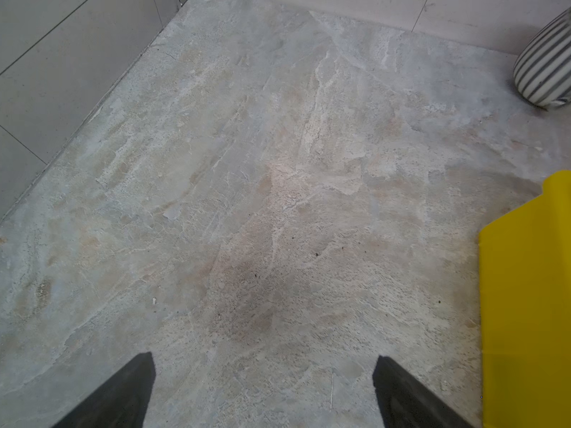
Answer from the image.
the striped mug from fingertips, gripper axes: 316 mm to the right, then 95 mm up, then 234 mm forward
